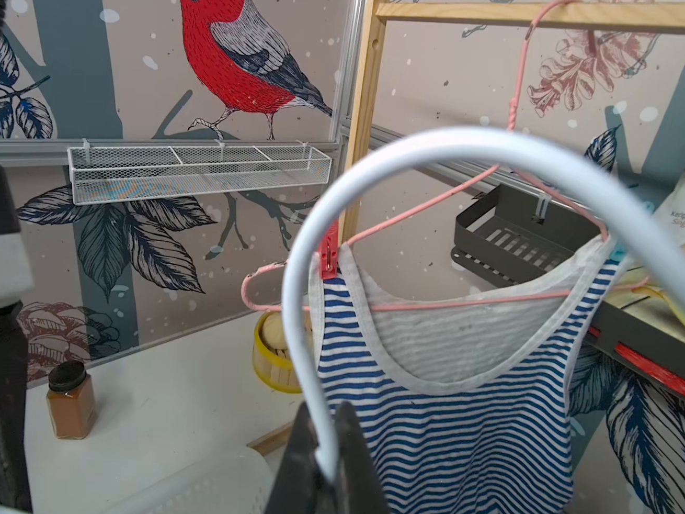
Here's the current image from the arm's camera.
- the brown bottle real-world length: 111 millimetres
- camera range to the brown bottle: 489 millimetres
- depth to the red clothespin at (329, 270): 263 millimetres
